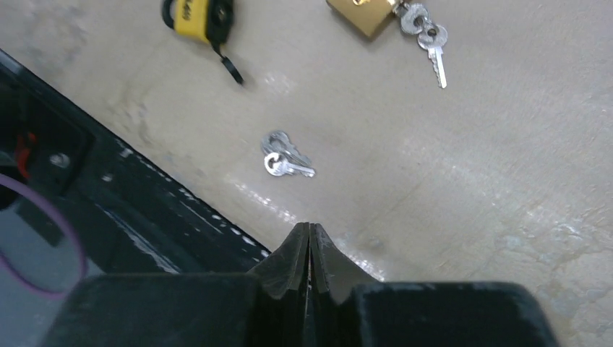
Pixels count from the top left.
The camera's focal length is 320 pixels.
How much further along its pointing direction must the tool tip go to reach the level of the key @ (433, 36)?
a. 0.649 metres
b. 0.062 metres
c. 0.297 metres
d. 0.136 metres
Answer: d
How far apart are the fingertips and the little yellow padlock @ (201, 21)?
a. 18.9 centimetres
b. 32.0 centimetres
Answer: a
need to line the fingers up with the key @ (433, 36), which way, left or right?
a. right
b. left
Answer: a
